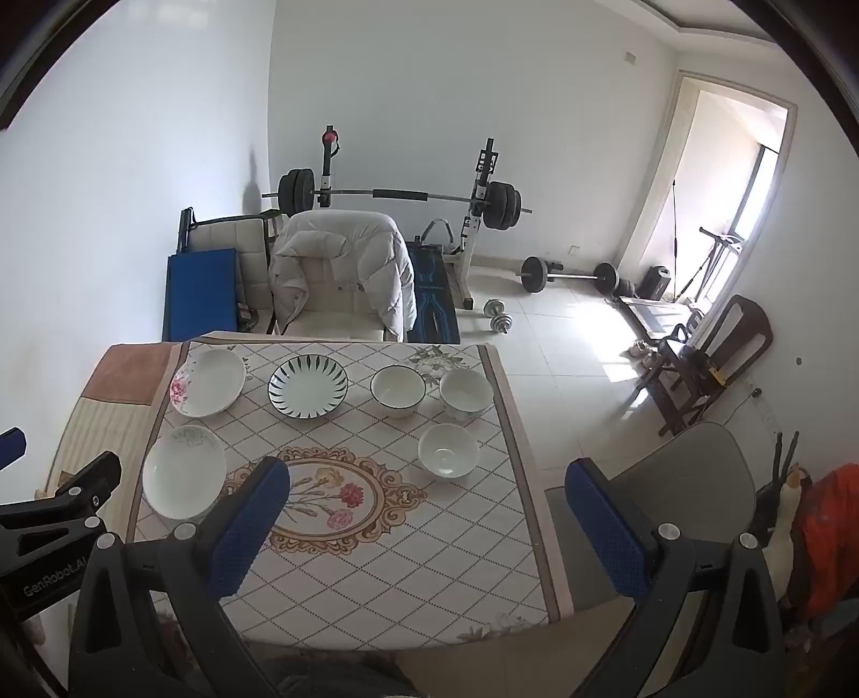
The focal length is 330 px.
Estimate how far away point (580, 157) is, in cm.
196.8
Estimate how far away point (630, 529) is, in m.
0.073
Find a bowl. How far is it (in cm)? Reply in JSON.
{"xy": [449, 451], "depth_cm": 65.4}
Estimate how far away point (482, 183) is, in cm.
187.2
